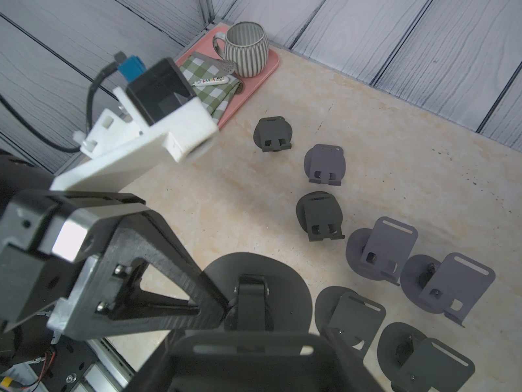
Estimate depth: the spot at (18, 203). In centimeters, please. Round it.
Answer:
The estimated depth of the spot at (18, 203) from the camera is 9 cm.
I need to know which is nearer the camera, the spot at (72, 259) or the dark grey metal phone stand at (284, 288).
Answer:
Comparing the spot at (72, 259) and the dark grey metal phone stand at (284, 288), the smaller distance from the camera belongs to the spot at (72, 259).
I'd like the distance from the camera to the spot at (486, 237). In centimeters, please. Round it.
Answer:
The spot at (486, 237) sits 38 cm from the camera.
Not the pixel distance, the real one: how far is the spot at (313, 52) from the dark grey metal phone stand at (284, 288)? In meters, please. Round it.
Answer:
Going straight from the spot at (313, 52) to the dark grey metal phone stand at (284, 288) covers 0.58 m.
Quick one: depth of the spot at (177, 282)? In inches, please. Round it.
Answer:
The spot at (177, 282) lies at roughly 5 in from the camera.
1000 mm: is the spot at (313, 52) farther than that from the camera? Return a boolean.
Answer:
False
